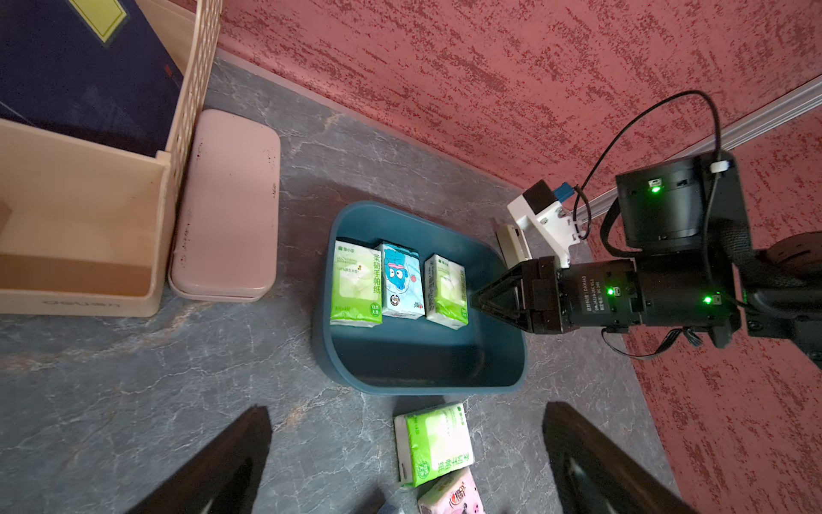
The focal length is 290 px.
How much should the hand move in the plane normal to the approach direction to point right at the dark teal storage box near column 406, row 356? Aligning the claw with the dark teal storage box near column 406, row 356 in the gripper frame takes 0.1 centimetres left and 14.5 centimetres down.
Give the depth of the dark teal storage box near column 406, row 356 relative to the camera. In this image, the depth of the dark teal storage box is roughly 31.4 centimetres.
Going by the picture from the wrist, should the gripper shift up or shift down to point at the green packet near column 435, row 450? Going by the hand-eye camera, the hand must shift toward the green packet near column 435, row 450 down.
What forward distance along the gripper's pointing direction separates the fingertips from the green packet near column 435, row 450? Depth-wise, along the approach, the green packet near column 435, row 450 lies in front of the fingers by 9.9 centimetres.
